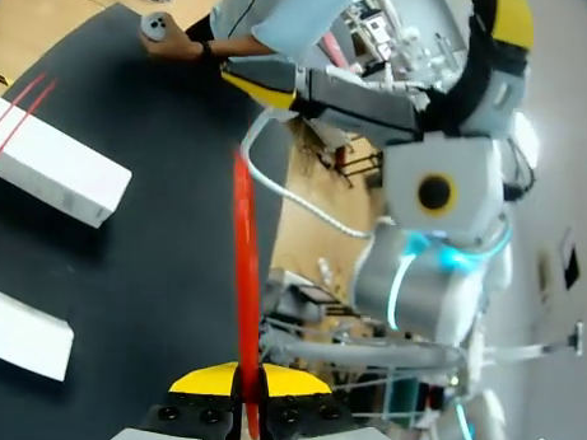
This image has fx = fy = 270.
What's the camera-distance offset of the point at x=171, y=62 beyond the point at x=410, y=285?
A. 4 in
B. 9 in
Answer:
B
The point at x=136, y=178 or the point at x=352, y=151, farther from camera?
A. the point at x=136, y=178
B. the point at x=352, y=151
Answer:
B
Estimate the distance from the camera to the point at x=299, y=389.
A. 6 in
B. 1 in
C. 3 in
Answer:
C
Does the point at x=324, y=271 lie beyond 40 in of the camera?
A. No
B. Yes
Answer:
B
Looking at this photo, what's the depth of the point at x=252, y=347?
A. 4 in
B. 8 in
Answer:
A
